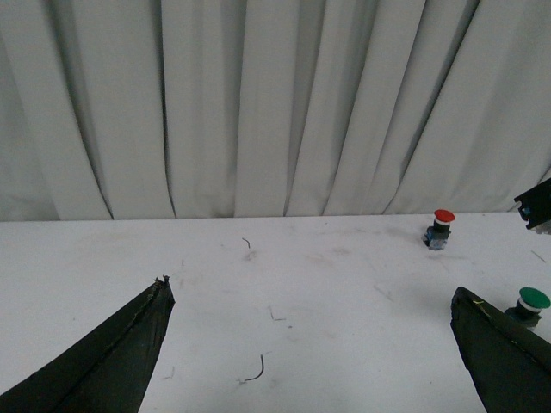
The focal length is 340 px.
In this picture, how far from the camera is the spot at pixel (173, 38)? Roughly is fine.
50 centimeters.
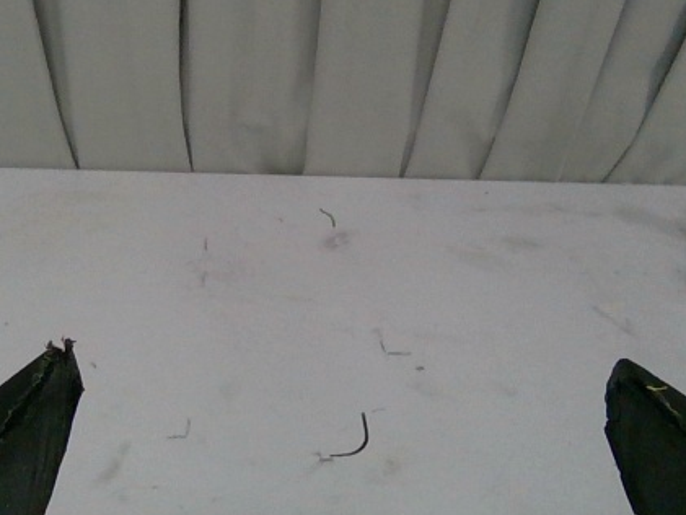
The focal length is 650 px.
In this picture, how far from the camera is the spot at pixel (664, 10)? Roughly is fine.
62 centimeters.
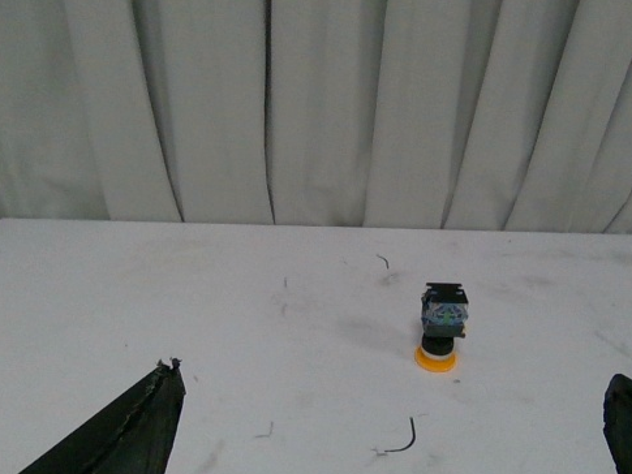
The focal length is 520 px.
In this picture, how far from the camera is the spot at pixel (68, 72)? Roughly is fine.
61 centimeters.
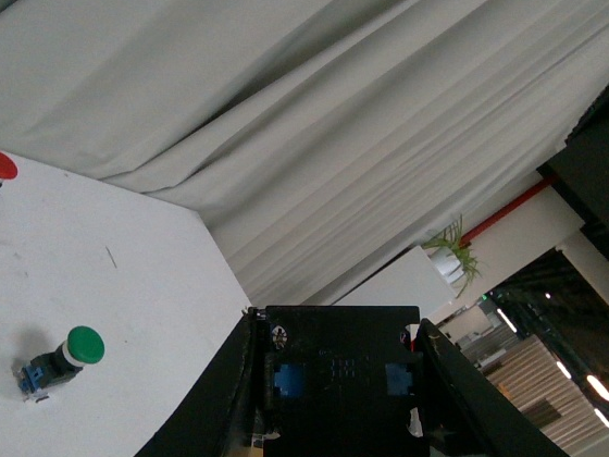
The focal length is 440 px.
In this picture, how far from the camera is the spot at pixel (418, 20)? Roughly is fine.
74 centimeters.
